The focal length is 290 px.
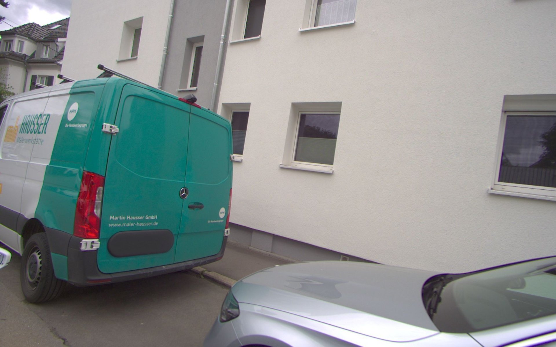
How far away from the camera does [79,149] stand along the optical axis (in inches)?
106

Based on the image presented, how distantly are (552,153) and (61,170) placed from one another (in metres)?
9.47

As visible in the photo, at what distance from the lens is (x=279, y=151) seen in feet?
19.3

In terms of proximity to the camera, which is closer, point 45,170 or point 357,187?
point 45,170

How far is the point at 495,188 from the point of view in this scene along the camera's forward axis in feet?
13.9

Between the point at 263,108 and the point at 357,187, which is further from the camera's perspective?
the point at 263,108

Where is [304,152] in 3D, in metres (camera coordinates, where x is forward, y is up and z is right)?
(6.01, 0.58, 0.53)

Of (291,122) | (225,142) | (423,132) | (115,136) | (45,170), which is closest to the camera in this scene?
(115,136)

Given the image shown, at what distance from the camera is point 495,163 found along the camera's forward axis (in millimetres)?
4016

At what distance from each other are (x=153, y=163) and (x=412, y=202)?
378 cm

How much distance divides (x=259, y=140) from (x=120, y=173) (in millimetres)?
3745

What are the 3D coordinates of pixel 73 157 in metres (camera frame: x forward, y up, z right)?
(2.73, 0.22, -1.97)

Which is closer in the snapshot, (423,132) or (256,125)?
(423,132)

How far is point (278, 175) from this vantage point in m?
5.83

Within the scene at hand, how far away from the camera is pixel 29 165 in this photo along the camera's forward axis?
321cm

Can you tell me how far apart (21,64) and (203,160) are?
30.6 m

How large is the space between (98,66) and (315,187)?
375 cm

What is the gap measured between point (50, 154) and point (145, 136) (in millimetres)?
1102

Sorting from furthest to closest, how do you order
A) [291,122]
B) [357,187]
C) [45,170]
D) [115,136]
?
1. [291,122]
2. [357,187]
3. [45,170]
4. [115,136]

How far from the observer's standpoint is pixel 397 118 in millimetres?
4770

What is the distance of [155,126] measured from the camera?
2947mm

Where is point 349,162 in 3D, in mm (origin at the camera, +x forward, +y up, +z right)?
(5105, 323, 1254)

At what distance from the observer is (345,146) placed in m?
5.17
